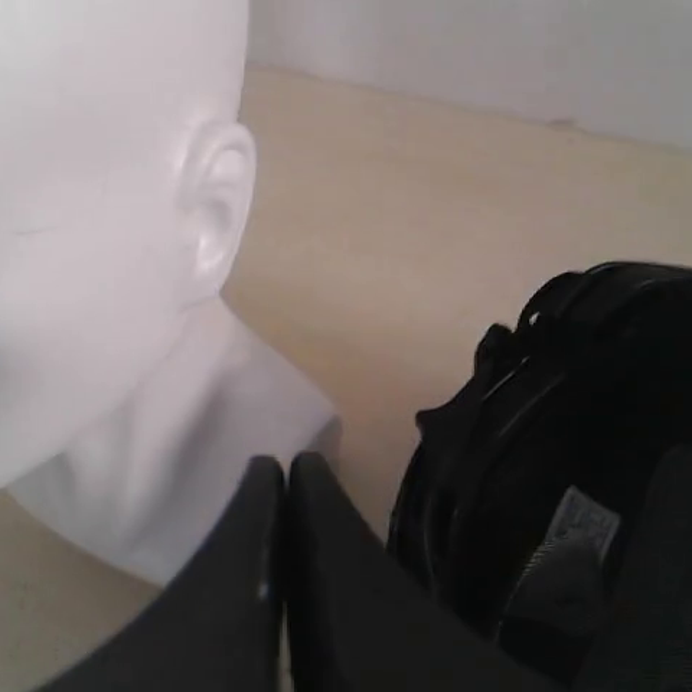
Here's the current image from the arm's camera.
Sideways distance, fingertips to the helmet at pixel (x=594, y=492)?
Right by 141 mm.
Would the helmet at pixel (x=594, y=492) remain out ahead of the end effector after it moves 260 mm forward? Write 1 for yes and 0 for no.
0
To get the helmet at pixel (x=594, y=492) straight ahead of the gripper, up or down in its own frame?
Down.
